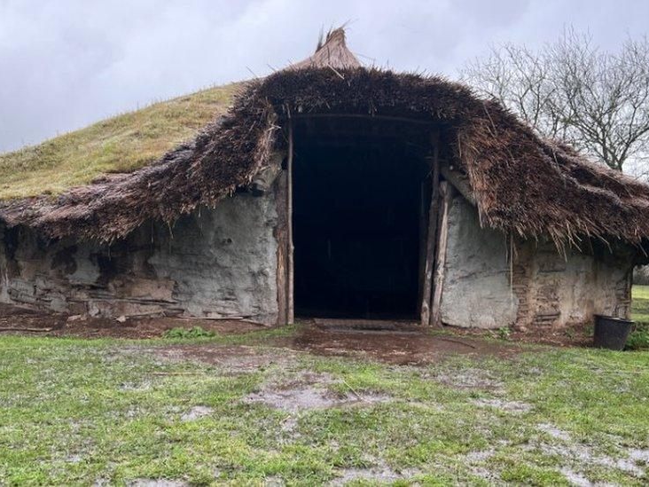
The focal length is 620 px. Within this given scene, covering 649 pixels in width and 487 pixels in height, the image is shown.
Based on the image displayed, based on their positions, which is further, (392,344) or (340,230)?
(340,230)

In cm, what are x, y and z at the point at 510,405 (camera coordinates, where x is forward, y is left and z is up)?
(478, -143, -125)

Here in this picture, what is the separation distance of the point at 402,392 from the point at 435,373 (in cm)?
115

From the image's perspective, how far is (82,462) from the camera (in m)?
3.28

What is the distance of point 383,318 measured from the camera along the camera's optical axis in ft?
39.2

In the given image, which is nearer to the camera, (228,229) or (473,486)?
(473,486)

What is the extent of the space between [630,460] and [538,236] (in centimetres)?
610

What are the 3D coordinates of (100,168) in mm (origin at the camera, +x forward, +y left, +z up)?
(11979, 4279, 1424)

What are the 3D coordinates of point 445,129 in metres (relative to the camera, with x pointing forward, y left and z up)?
(10.13, -1.97, 1.86)

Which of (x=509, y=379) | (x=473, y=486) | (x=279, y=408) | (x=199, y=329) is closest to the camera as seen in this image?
(x=473, y=486)

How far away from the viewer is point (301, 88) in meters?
9.41

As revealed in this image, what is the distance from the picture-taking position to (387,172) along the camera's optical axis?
15.3 m

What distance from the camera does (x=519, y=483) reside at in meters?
3.15

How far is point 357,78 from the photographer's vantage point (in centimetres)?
935

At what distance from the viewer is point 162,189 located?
29.2 feet

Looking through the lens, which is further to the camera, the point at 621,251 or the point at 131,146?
the point at 131,146

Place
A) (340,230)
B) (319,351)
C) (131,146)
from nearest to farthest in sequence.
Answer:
(319,351), (131,146), (340,230)

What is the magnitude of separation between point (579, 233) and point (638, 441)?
629cm

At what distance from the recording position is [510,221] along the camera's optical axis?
8845 millimetres

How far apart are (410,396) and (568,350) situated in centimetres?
409

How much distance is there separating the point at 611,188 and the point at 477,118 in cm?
238

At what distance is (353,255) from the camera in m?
17.9

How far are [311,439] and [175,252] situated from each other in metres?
6.46
